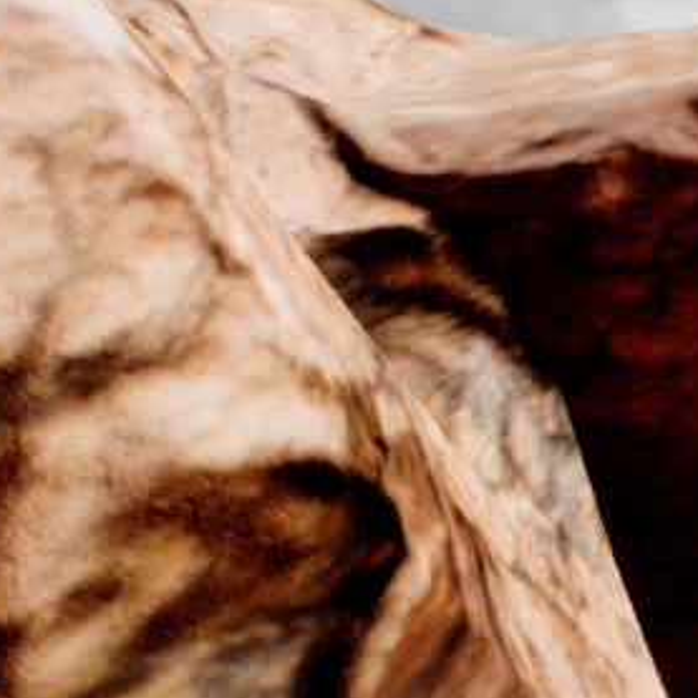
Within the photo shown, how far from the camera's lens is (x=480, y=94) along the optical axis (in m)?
7.42

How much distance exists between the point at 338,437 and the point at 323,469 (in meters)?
0.27

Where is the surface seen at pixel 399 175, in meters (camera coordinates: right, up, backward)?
(0.45, 1.46, -6.73)

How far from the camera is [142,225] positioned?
157 inches

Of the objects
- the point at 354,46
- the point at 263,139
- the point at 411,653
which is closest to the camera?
the point at 411,653

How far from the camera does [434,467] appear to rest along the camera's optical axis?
5.09 metres

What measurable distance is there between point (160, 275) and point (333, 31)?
25.6 ft

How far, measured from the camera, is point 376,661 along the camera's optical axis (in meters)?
4.04

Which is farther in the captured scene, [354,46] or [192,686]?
[354,46]

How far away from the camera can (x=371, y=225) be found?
6.48m

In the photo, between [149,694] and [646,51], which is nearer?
[149,694]

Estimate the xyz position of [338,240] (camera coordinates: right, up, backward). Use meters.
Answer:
(-0.03, 0.86, -6.47)

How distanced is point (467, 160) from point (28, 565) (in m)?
4.48

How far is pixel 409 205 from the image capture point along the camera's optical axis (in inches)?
256

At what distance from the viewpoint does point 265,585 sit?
371cm

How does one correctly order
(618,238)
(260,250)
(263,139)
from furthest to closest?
1. (263,139)
2. (618,238)
3. (260,250)

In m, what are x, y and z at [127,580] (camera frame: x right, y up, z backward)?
(-0.82, -0.90, -3.48)

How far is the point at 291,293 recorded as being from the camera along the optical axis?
14.5 ft

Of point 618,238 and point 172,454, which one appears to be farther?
point 618,238

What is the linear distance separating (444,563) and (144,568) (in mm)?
1591

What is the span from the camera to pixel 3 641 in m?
3.37

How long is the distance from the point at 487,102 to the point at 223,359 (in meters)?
4.20

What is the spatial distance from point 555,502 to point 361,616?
101 inches
